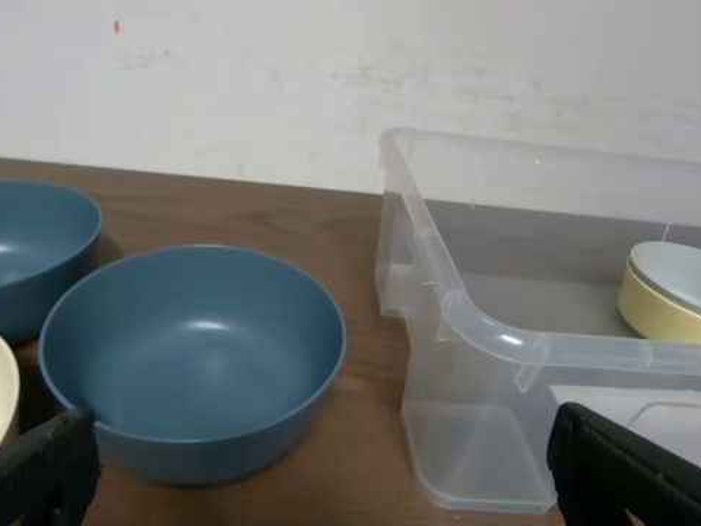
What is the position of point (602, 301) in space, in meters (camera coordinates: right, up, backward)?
(0.237, -0.037, -0.465)

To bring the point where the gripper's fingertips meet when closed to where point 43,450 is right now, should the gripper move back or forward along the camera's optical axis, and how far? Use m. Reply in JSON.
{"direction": "back", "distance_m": 0.021}

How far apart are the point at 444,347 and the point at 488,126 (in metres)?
0.44

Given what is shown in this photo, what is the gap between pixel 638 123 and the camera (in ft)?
1.95

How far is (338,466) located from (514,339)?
0.14 metres

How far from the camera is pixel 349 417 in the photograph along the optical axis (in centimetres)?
30.8

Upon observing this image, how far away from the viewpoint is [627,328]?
0.43 m

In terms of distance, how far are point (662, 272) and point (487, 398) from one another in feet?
0.94

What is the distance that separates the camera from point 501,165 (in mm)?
422

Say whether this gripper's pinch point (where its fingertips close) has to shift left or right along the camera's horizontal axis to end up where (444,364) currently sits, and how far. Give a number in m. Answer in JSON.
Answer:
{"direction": "right", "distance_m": 0.052}

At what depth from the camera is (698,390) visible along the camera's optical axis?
7.98 inches

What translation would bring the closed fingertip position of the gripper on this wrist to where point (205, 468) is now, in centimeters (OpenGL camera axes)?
(-6.0, -6.2, -12.1)

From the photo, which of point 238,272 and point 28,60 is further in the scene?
point 28,60

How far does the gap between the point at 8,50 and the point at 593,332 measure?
0.67 m

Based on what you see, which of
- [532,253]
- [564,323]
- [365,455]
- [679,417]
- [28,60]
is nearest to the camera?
[679,417]

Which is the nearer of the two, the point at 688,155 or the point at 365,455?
the point at 365,455

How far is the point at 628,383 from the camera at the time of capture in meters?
0.20

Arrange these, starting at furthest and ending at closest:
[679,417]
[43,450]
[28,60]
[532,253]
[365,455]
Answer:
[28,60]
[532,253]
[365,455]
[679,417]
[43,450]

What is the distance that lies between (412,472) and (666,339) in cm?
24.1

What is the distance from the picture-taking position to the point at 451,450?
0.24 meters

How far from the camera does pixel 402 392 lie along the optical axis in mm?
336

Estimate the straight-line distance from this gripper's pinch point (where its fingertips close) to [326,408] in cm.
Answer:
22.4

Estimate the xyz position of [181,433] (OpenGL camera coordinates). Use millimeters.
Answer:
(-101, -101, -274)

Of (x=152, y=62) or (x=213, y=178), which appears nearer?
(x=152, y=62)

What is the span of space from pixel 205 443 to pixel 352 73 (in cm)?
45.3

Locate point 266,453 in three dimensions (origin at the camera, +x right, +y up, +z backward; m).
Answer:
(-0.042, -0.095, -0.233)

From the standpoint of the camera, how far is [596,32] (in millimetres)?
538
